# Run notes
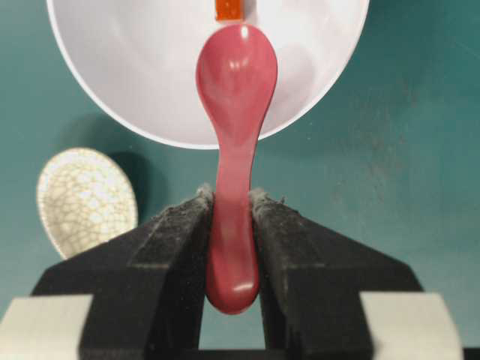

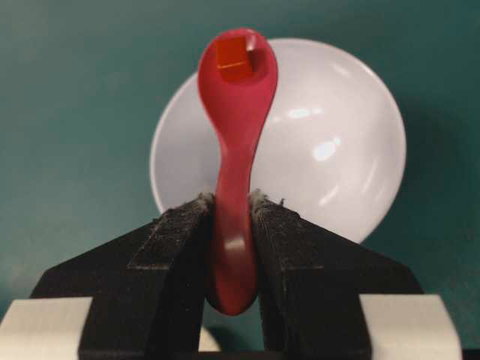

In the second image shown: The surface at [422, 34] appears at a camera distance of 14 inches.
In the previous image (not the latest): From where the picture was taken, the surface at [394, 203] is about 12 inches away.
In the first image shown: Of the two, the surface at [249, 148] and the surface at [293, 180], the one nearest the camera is the surface at [249, 148].
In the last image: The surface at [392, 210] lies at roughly 13 inches from the camera.
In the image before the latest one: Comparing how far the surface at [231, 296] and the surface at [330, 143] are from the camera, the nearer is the surface at [231, 296].
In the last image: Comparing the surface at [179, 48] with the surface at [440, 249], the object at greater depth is the surface at [179, 48].
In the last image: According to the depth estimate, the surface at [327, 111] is 13 inches from the camera.
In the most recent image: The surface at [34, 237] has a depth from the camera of 15 inches.
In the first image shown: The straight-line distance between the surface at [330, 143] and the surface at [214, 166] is 3 inches.
